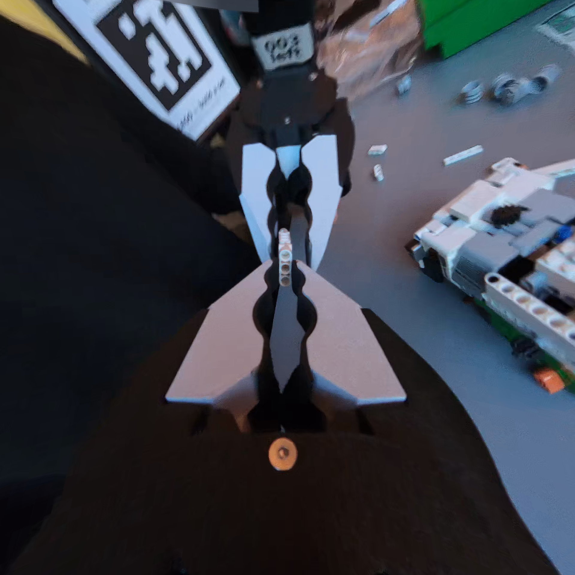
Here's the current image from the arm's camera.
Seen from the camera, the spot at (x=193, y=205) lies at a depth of 0.298 meters.
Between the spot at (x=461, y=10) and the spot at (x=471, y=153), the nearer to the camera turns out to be the spot at (x=471, y=153).
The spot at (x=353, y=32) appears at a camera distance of 0.439 meters.
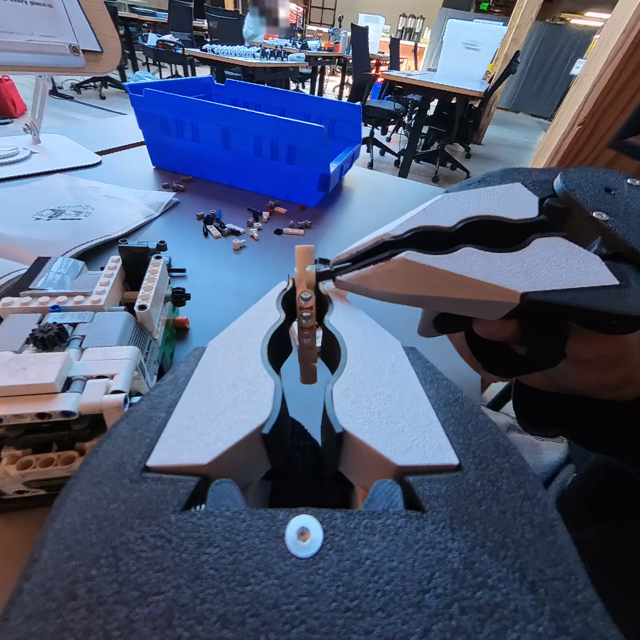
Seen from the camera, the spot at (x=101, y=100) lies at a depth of 3.592 meters.
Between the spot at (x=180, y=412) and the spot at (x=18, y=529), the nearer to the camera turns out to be the spot at (x=180, y=412).
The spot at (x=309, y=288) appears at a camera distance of 0.121 meters.
